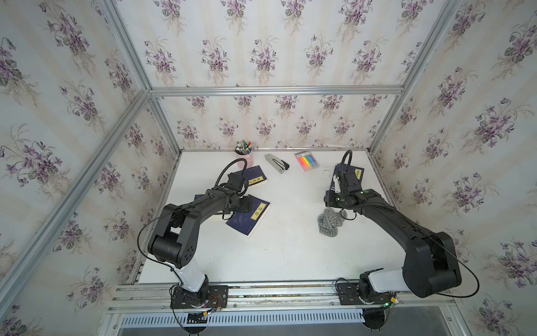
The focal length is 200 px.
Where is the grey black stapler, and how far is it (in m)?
(280, 167), 1.121 m
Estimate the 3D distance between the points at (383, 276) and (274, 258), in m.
0.402
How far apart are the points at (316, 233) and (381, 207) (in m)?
0.401
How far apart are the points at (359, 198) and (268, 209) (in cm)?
46.9
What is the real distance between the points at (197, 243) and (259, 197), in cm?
52.7
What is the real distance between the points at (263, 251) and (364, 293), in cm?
39.2
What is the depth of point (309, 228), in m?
0.926
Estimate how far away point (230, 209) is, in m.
0.874
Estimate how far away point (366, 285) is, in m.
0.664
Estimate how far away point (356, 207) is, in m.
0.621
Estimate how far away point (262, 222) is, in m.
0.941
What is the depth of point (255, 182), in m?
1.065
